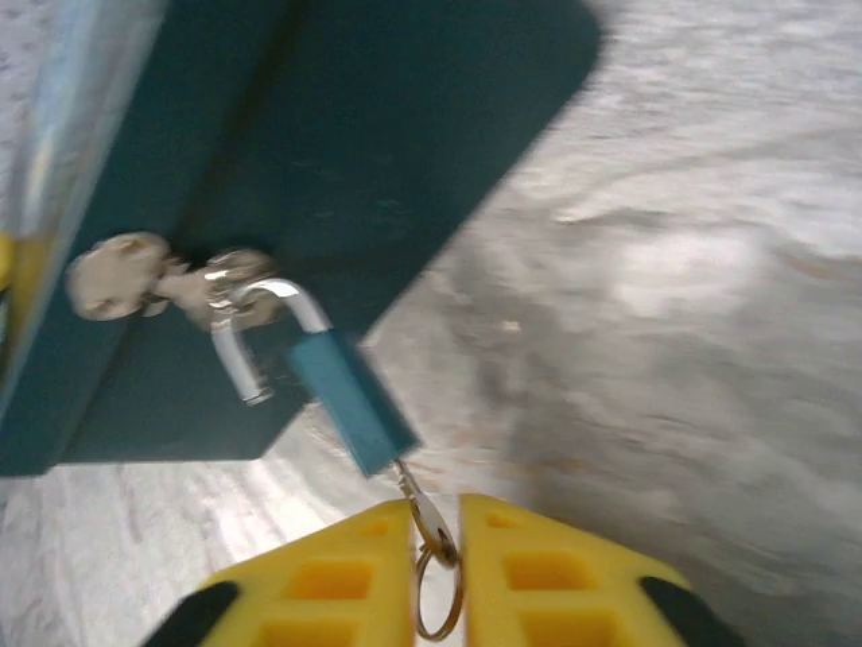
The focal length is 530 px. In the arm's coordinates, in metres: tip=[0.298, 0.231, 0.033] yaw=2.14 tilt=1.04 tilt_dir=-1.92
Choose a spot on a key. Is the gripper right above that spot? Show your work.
Key: at (419, 512)
Spot straight below the gripper: (438, 523)
Offset right in the picture ≈ 0.001 m
Offset up in the picture ≈ 0.002 m
Picture right, in the arm's axes = (cos(yaw), sin(yaw)) = (cos(2.14), sin(2.14)) = (-0.539, 0.842)
Picture up, in the arm's axes = (-sin(yaw), cos(yaw)) = (-0.842, -0.539)
Move = offset right × picture right + offset up × picture up = 0.001 × (-0.539, 0.842) + 0.002 × (-0.842, -0.539) = (-0.002, 0.000) m
New position = tip + move = (0.298, 0.231) + (-0.002, 0.000) = (0.296, 0.231) m
Distance to move = √((-0.002)² + 0.000²) = 0.002 m
Lined up (within 0.02 m)? 0.002 < 0.02, so yes
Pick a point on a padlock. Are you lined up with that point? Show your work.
Padlock: at (348, 398)
Spot straight below the gripper: (438, 523)
Offset right in the picture ≈ -0.001 m
Offset up in the picture ≈ 0.021 m
Picture right, in the arm's axes = (cos(yaw), sin(yaw)) = (cos(2.14), sin(2.14)) = (-0.539, 0.842)
Picture up, in the arm's axes = (-sin(yaw), cos(yaw)) = (-0.842, -0.539)
Move = offset right × picture right + offset up × picture up = -0.001 × (-0.539, 0.842) + 0.021 × (-0.842, -0.539) = (-0.017, -0.012) m
New position = tip + move = (0.298, 0.231) + (-0.017, -0.012) = (0.281, 0.219) m
Distance to move = √((-0.017)² + (-0.012)²) = 0.021 m
Lined up (within 0.02 m)? 0.021 ≥ 0.02, so no
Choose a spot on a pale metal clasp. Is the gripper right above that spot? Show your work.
Pale metal clasp: at (121, 274)
Spot straight below the gripper: (438, 523)
Offset right in the picture ≈ -0.028 m
Offset up in the picture ≈ 0.043 m
Picture right, in the arm's axes = (cos(yaw), sin(yaw)) = (cos(2.14), sin(2.14)) = (-0.539, 0.842)
Picture up, in the arm's axes = (-sin(yaw), cos(yaw)) = (-0.842, -0.539)
Move = offset right × picture right + offset up × picture up = -0.028 × (-0.539, 0.842) + 0.043 × (-0.842, -0.539) = (-0.021, -0.047) m
New position = tip + move = (0.298, 0.231) + (-0.021, -0.047) = (0.277, 0.184) m
Distance to move = √((-0.021)² + (-0.047)²) = 0.051 m
Lined up (within 0.02 m)? 0.051 ≥ 0.02, so no
